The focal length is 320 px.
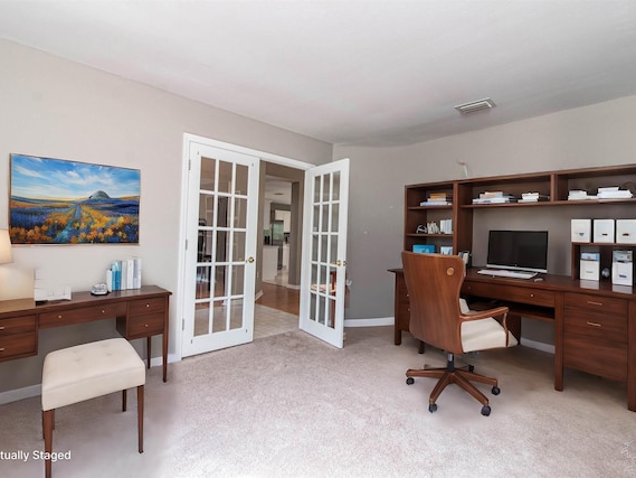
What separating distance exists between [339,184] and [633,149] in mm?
2714

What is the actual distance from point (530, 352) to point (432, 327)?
1776 millimetres

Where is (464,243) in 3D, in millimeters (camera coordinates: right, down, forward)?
(1710, 51, 3709)

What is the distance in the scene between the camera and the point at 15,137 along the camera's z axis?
2320mm

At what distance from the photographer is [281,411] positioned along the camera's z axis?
2.24 m

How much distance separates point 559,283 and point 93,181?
153 inches

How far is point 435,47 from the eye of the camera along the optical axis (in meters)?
2.14

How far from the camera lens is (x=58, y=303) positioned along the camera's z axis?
2.20 meters

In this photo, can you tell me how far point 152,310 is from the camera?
2.60m

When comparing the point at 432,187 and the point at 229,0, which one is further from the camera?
the point at 432,187

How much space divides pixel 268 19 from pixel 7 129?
1.97 meters

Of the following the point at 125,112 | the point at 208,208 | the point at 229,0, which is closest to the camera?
the point at 229,0

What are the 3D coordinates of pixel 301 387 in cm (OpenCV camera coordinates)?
(-13, 119, 258)

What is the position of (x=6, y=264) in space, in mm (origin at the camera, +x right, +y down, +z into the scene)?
(-2175, 179, 2310)

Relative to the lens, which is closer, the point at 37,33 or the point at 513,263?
the point at 37,33

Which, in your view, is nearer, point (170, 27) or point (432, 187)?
point (170, 27)

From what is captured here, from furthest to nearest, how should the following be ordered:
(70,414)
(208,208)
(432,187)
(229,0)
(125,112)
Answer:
(432,187), (208,208), (125,112), (70,414), (229,0)

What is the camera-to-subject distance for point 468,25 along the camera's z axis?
190 centimetres

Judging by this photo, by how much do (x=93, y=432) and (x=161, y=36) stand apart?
99.8 inches

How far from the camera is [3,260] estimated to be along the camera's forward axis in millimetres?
2084

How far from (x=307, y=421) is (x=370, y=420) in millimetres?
416

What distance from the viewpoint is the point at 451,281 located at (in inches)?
85.8

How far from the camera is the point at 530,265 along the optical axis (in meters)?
3.11
